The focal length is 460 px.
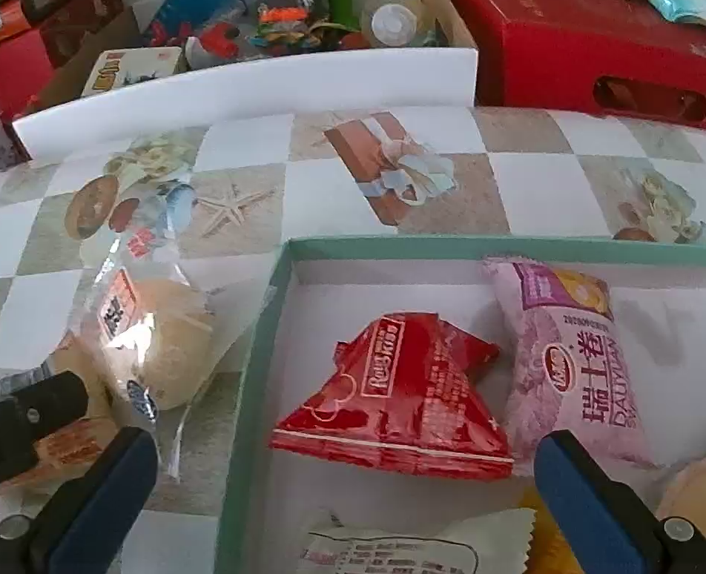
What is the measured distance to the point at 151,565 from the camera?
0.145m

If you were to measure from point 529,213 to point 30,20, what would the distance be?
1.753 ft

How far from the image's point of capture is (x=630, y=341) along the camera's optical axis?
0.185 metres

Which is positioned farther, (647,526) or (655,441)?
(655,441)

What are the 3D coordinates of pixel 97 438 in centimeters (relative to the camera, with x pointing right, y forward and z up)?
(-10.5, 15.9, -6.2)

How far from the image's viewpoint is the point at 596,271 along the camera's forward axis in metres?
0.199

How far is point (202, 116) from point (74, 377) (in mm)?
242

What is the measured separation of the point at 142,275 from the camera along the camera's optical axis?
16.8cm

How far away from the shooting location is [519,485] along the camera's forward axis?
0.505 ft

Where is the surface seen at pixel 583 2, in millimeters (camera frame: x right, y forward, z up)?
(248, 373, 305)

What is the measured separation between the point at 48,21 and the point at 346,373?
1.700 ft

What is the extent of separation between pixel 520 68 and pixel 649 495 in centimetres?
33.7

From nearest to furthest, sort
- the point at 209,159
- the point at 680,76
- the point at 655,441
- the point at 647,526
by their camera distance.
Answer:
the point at 647,526 < the point at 655,441 < the point at 209,159 < the point at 680,76

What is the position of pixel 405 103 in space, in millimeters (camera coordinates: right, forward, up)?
(40, 321, 137)

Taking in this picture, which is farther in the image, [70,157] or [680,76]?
[680,76]

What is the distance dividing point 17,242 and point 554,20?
0.469 meters

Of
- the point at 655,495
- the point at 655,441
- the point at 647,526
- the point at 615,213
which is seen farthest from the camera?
the point at 615,213

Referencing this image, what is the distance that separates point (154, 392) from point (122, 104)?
0.265 meters

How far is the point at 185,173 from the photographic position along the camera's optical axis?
0.270 meters

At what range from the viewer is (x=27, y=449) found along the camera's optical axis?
0.102 meters

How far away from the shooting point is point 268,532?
151mm

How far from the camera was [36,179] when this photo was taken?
0.934 ft
